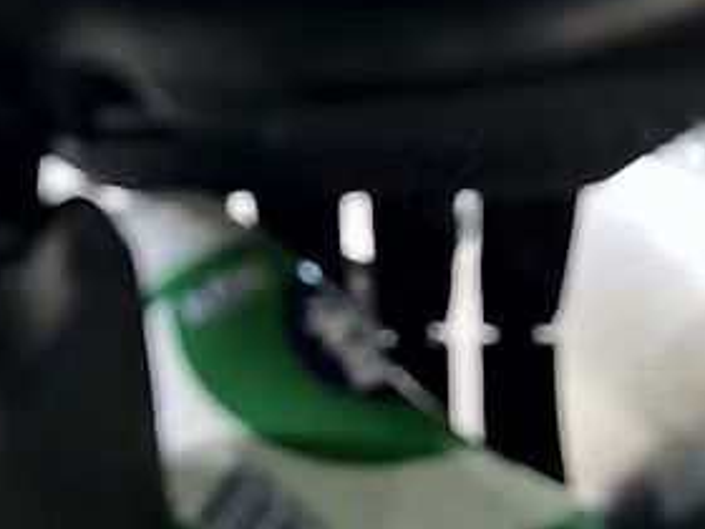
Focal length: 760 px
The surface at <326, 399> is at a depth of 92 millimetres.
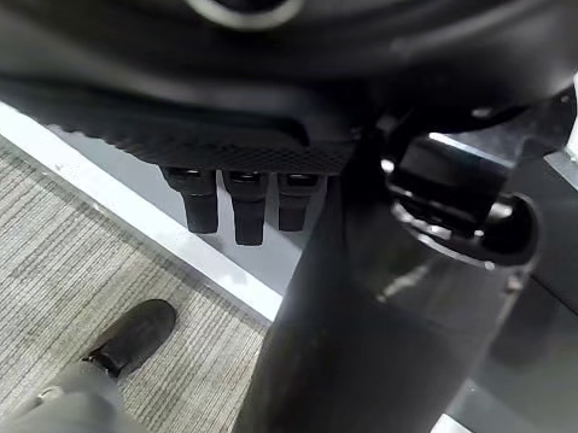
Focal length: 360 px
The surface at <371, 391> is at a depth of 67 millimetres.
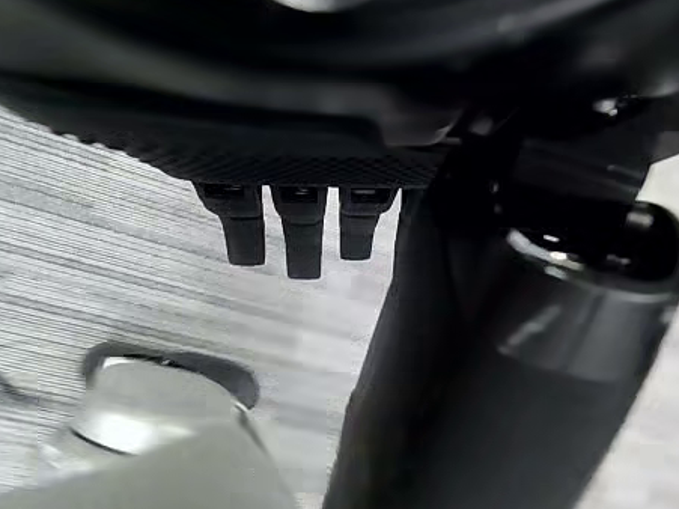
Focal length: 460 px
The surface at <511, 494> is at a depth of 62 millimetres.
